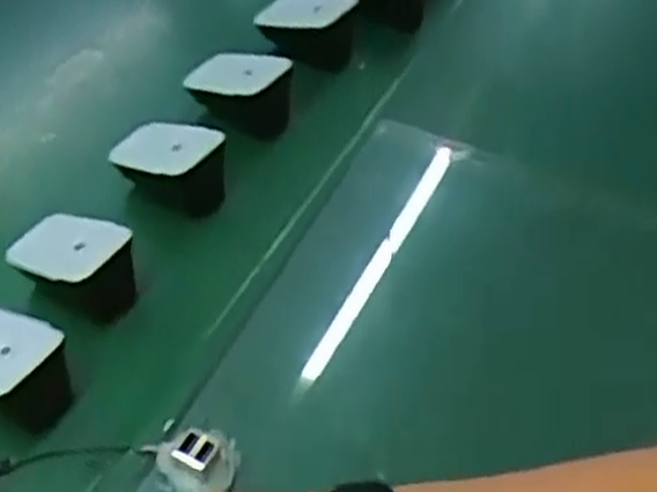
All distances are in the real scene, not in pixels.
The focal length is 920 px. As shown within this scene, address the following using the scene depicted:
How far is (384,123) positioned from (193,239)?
5.58 inches

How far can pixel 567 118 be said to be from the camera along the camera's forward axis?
0.746 metres

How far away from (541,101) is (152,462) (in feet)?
1.364

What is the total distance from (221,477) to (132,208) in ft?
0.665

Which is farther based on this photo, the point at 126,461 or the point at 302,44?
the point at 302,44

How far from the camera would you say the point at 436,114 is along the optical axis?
55.8 cm

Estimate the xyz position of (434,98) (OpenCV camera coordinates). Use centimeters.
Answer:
(6.1, -8.5, 53.4)

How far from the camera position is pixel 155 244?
552 mm

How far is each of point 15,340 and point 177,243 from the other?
139mm

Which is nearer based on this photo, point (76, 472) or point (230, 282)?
point (76, 472)

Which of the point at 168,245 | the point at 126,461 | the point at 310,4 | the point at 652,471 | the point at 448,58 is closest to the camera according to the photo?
the point at 652,471

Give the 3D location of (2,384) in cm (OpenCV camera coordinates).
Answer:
(-15.3, 6.5, 42.5)

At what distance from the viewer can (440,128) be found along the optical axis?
0.578 m

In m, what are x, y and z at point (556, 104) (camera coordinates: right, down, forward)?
(0.175, -0.108, 0.712)

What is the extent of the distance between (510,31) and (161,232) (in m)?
0.232

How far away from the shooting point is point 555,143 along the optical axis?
2.621 ft

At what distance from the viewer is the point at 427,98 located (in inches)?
21.14

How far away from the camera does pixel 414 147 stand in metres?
0.620

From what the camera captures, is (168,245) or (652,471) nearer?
(652,471)

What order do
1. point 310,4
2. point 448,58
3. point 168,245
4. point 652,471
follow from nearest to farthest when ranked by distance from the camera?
point 652,471
point 448,58
point 168,245
point 310,4

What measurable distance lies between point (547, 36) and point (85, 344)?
0.336 meters

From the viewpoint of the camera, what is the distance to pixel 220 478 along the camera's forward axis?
0.423 m

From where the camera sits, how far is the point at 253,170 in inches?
25.94
